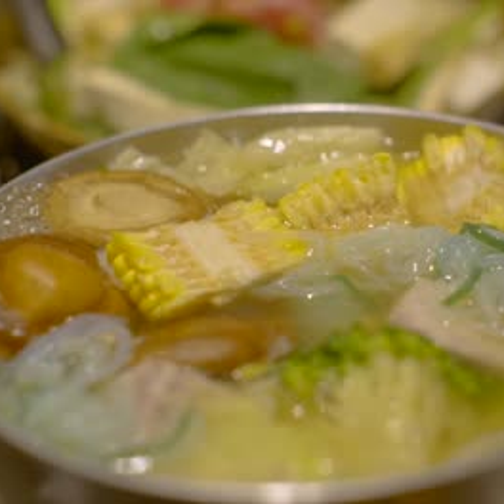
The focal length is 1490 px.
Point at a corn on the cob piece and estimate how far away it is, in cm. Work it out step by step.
Position in the image: (203, 256)
Edge pixels: (117, 277), (296, 235)
Size in pixels = √((296 - 117)² + (277 - 235)²) = 184 px
Physical size ≈ 4.7 cm
Distance from the camera = focal length × physical size / size in pixels = 1490 × 4.7 / 184 = 38.1 cm
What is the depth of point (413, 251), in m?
0.388
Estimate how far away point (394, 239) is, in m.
0.391
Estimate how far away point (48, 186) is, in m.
0.402
